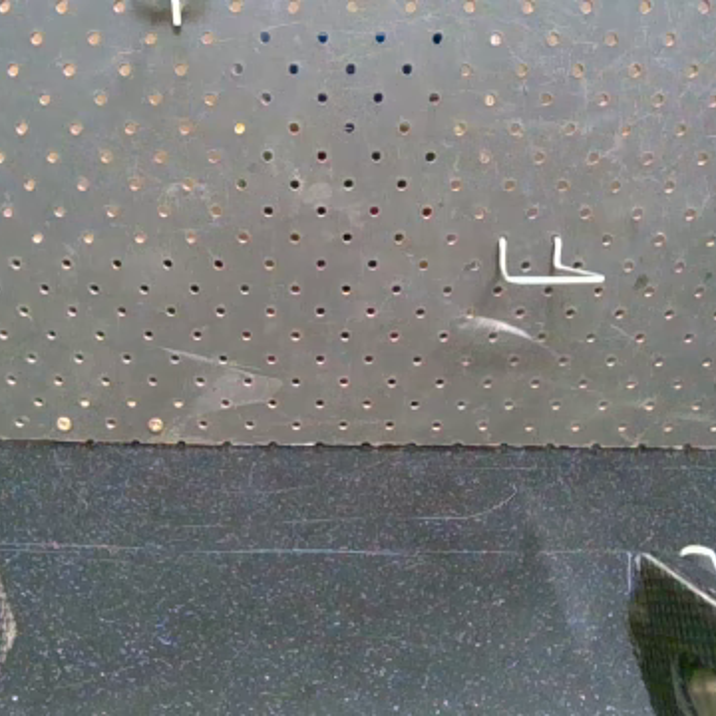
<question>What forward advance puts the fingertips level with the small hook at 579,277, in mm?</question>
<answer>239mm</answer>
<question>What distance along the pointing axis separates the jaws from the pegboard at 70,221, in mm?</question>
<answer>239mm</answer>
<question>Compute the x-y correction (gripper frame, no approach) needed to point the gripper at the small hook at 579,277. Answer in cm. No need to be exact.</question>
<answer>right by 12cm, down by 3cm</answer>
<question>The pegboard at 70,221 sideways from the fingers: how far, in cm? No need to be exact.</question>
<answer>left by 13cm</answer>
